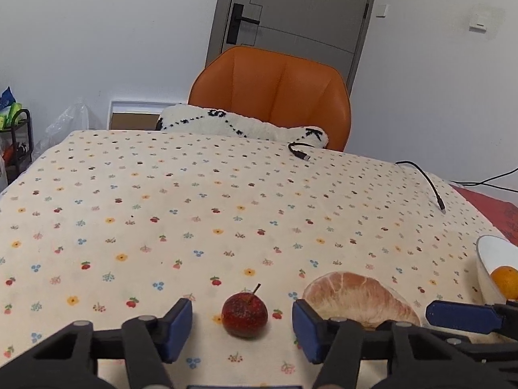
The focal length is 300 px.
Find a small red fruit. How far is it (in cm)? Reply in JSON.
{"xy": [245, 315], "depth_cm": 15.4}
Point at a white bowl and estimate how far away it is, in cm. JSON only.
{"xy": [495, 251], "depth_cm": 26.0}
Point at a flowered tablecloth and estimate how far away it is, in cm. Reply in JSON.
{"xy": [168, 215], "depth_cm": 24.5}
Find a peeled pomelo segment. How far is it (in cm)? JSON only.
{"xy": [357, 299], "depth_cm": 18.0}
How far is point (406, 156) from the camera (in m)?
1.217
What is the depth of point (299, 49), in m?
1.422
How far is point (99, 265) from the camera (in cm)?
18.3
